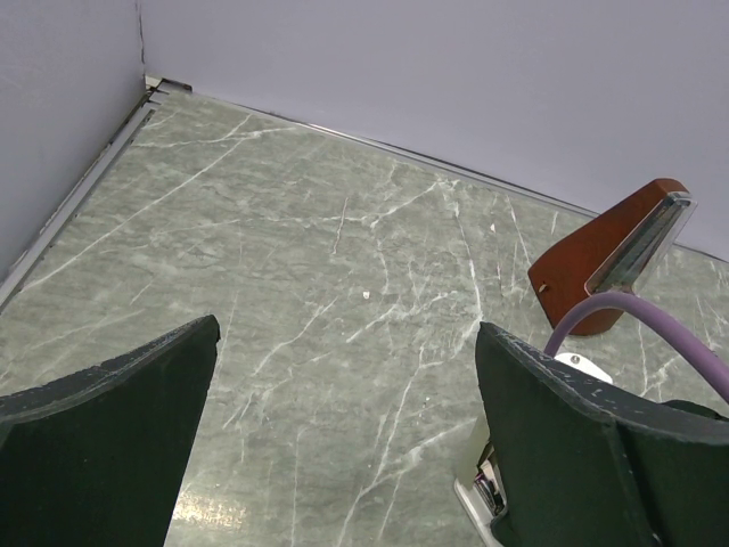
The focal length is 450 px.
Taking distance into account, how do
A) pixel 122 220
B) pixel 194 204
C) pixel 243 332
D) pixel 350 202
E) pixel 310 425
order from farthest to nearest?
pixel 350 202 > pixel 194 204 > pixel 122 220 > pixel 243 332 > pixel 310 425

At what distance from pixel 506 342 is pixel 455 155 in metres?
0.651

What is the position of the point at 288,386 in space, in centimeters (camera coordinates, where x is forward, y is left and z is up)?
(42.7, 7.1, -10.6)

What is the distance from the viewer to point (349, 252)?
0.551m

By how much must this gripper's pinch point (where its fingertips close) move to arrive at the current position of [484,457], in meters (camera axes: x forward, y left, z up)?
(0.232, -0.110, -0.138)

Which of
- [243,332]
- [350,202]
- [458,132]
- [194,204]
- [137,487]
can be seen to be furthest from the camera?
[458,132]

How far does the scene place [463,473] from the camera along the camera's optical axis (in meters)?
0.408

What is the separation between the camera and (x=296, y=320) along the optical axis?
47.3 cm

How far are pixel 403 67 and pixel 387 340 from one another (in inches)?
15.31

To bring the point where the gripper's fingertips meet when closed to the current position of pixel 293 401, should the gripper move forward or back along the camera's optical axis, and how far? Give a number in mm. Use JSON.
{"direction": "forward", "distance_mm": 271}

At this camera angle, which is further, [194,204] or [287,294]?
[194,204]

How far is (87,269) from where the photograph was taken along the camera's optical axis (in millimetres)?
440

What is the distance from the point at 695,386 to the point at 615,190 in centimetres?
33.3

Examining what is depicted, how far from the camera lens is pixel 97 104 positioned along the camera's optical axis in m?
0.539

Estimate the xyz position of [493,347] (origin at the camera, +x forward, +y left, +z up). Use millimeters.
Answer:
(127, -37, -20)

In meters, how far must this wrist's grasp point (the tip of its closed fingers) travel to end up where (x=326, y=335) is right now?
0.328

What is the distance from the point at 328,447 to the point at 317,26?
524 millimetres

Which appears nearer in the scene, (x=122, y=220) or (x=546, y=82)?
(x=122, y=220)

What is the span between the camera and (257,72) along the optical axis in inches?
25.39

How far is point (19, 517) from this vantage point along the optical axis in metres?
0.067

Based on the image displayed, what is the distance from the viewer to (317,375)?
44.3cm

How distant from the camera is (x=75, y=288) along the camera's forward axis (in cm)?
42.4

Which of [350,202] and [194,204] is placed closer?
[194,204]

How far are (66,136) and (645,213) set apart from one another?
63.9 cm

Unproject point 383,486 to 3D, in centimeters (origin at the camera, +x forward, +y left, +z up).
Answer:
(39.7, -1.8, -18.7)

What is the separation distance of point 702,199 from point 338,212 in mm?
619

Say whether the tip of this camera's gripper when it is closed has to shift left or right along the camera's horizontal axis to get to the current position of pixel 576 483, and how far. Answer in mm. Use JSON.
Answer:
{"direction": "right", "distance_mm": 44}
